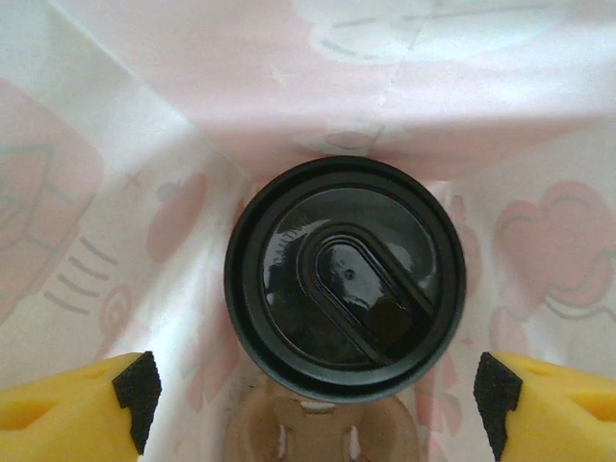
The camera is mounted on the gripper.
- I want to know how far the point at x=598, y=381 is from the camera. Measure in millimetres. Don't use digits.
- seventy-three millimetres
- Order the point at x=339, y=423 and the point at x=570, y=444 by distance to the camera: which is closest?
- the point at x=570, y=444
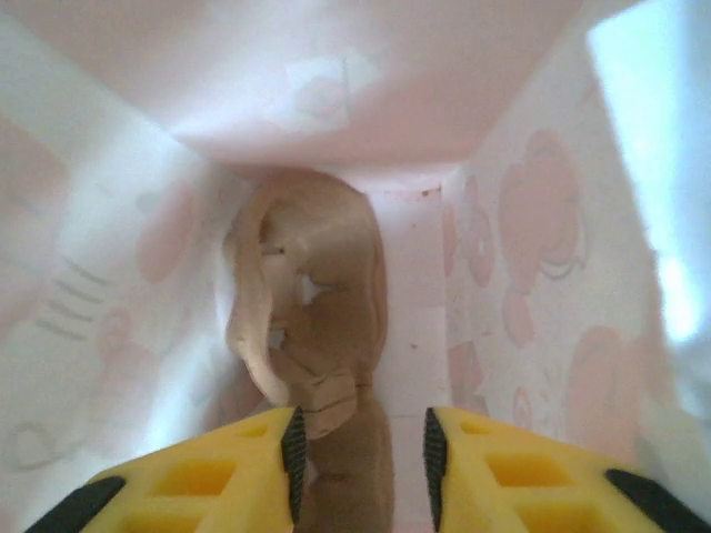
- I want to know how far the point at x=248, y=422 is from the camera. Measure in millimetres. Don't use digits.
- eighty-two millimetres
